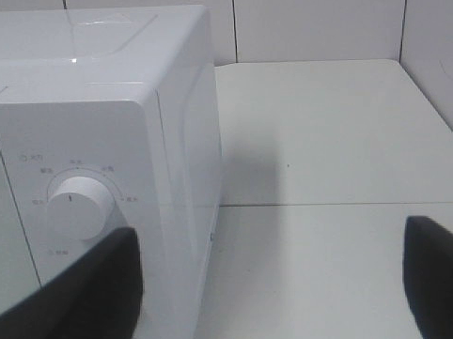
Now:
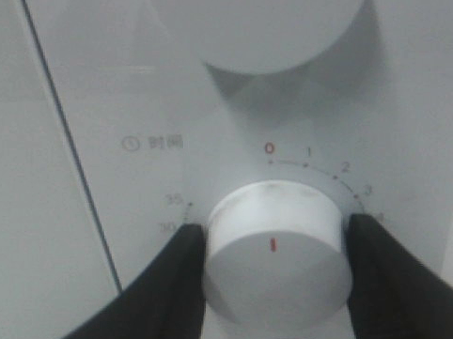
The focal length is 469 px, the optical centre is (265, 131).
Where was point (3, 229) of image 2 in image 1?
[3, 272]
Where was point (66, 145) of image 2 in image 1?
[26, 244]
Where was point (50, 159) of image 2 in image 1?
[21, 248]
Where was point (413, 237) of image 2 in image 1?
[158, 278]
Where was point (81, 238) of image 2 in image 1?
[31, 276]
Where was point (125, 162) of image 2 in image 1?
[46, 250]
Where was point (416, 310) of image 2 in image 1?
on the gripper
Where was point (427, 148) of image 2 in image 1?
[152, 246]
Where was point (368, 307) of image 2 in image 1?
on the gripper
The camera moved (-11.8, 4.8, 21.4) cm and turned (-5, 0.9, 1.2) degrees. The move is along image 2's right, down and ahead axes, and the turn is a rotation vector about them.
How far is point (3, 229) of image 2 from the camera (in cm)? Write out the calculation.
Match in image 1: (3, 272)
Lens distortion: small
Corrected for the turn = (3, 272) rotated by (5, -0.9, -1.2) degrees = (2, 235)
Shift in y = 235 - 229 = 6 px, too small to triangulate
Estimated depth ~ 11.7 cm
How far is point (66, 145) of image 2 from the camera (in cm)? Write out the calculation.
Match in image 1: (26, 244)
Lens distortion: small
Corrected for the turn = (26, 244) rotated by (5, -0.9, -1.2) degrees = (23, 207)
Shift in y = 207 - 145 = 62 px
Pixels from centre = 207 - 131 = 76 px
Depth = (focal length * move down - pixels from centre * move ahead) / shift = (469 * 4.8 - 76 * 21.4) / 62 = (2251.2 - 1626.4) / 62 = 624.8 / 62 = 10.1 cm
